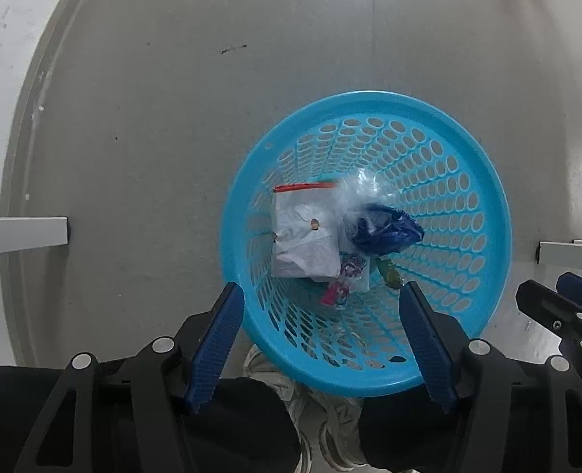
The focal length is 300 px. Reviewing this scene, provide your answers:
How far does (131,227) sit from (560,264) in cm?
79.8

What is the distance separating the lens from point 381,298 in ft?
1.276

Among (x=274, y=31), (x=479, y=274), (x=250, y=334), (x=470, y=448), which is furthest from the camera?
(x=274, y=31)

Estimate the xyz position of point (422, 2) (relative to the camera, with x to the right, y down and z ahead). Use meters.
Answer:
(0.267, -0.493, 0.441)

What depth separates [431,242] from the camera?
1.138ft

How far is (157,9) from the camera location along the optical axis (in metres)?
0.421

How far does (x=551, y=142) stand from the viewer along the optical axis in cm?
47.0

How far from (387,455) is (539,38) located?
0.980 m

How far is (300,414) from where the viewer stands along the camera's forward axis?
40.5cm

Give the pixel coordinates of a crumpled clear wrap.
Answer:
[361,185]

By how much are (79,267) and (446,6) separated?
2.983 ft

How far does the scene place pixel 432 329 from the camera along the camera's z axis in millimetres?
85

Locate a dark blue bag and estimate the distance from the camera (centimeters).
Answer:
[387,229], 36.3 centimeters

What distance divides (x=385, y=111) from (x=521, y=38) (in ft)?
2.157

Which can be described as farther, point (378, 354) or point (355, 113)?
point (378, 354)

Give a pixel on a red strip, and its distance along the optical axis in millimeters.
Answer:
(304, 187), 336 millimeters

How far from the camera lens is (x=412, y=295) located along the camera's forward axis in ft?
0.334

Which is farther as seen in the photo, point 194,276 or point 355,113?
point 194,276

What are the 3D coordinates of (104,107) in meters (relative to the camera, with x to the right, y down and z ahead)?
(-0.346, -0.223, 0.430)

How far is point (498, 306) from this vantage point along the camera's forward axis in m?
0.485

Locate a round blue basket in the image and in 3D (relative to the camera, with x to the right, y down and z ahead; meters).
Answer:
(472, 166), at (0.166, -0.063, 0.232)
